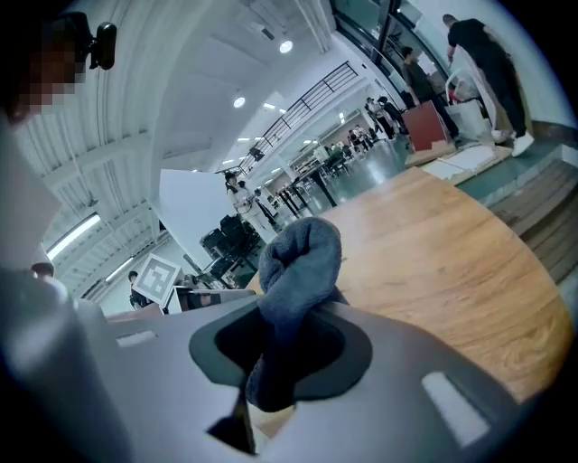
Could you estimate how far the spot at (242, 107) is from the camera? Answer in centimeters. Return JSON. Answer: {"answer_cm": 508.4}
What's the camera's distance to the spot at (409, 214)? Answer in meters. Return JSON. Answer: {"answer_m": 0.377}
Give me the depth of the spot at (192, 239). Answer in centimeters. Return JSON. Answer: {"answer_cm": 282.4}
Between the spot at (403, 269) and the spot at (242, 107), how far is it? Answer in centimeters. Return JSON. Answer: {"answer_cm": 789.7}
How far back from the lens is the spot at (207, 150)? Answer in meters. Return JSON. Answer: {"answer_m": 6.725}
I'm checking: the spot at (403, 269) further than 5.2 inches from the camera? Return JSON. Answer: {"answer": true}
